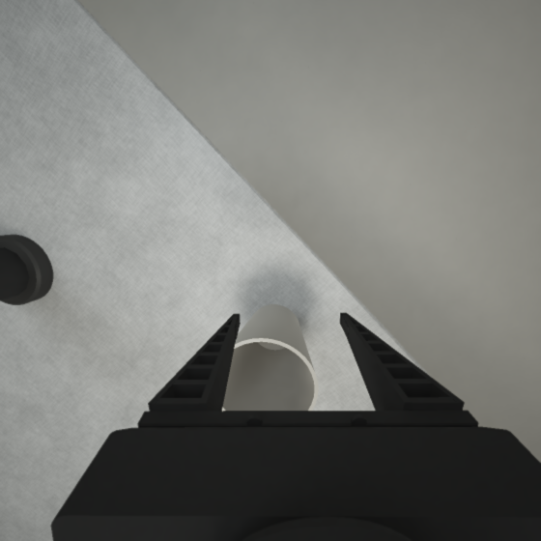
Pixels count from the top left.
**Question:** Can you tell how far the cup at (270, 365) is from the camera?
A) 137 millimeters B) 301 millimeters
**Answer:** B) 301 millimeters

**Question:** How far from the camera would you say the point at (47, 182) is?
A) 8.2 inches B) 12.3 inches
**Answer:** B) 12.3 inches

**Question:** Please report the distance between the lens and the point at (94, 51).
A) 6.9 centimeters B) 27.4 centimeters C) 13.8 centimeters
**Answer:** B) 27.4 centimeters

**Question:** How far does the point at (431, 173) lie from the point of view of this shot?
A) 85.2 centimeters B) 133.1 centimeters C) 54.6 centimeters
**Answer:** A) 85.2 centimeters

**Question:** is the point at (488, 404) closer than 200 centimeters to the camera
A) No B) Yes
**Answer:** B) Yes

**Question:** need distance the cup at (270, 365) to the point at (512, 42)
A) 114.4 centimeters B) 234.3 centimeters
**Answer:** A) 114.4 centimeters

